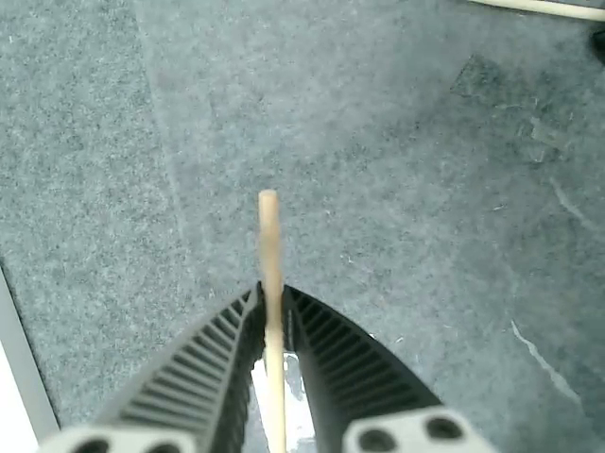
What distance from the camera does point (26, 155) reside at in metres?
0.318

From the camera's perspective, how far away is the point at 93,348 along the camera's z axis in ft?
1.038

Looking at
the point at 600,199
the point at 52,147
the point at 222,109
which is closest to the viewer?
the point at 600,199

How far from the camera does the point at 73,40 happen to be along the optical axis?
0.996ft

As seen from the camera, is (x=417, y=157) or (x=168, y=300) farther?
(x=168, y=300)

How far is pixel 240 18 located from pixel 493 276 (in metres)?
0.226

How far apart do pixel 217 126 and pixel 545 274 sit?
221 mm

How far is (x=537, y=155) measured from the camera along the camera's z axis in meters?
0.245

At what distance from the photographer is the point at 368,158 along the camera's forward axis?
0.265m

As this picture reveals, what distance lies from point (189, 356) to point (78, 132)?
27.0cm

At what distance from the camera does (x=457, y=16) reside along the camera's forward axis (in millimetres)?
249

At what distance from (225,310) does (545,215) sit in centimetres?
21.1

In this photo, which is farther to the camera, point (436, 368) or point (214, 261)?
point (214, 261)

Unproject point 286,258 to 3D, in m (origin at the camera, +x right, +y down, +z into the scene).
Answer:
(-0.009, 0.020, 0.280)

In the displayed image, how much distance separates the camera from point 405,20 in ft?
0.837

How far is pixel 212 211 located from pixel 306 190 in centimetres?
6.7

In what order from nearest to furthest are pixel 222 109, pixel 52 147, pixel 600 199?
pixel 600 199 → pixel 222 109 → pixel 52 147

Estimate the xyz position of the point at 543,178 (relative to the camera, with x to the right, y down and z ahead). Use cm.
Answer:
(13.8, -2.8, 24.5)

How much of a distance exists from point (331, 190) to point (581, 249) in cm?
14.7

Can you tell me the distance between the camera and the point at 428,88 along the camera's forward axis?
0.255m

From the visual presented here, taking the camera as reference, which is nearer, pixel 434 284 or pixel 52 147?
pixel 434 284

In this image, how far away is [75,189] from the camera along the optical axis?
1.019 ft

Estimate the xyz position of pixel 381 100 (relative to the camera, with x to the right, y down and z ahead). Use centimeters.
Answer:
(4.9, -7.8, 26.1)
